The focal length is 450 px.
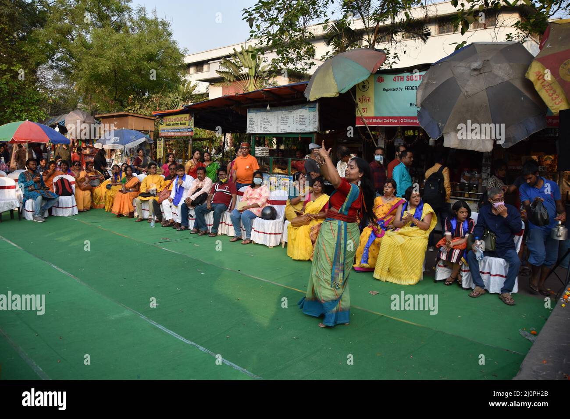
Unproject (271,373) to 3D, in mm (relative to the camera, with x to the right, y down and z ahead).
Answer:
(-117, 1385, 3777)

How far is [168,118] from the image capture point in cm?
1505

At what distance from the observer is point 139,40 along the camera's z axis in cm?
2278

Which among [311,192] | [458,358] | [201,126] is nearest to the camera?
[458,358]

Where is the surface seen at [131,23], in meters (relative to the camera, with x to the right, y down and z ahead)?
(-8.39, -10.13, 24.38)

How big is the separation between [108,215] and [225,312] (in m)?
7.64

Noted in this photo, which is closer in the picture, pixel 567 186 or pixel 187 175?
pixel 567 186

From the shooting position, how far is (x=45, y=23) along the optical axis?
76.5 ft

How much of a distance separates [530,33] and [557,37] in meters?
4.57

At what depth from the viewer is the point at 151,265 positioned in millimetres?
7047

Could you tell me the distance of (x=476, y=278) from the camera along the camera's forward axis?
19.1 ft

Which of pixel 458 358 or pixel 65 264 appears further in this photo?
pixel 65 264

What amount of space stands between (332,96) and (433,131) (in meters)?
2.13

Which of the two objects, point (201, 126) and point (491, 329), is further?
point (201, 126)

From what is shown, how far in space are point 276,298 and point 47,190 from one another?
7.95m

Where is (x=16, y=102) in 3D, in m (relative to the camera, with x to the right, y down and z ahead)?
(-11.02, -4.39, 18.36)

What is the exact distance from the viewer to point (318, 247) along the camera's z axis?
4828 mm

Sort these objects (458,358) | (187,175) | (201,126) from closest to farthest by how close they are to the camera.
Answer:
(458,358) → (187,175) → (201,126)

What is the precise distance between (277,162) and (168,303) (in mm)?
6038

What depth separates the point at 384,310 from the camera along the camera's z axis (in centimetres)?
528

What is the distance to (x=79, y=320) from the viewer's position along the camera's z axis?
15.9 ft

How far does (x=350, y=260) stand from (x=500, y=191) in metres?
2.41

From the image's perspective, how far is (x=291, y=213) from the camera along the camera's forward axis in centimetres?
797
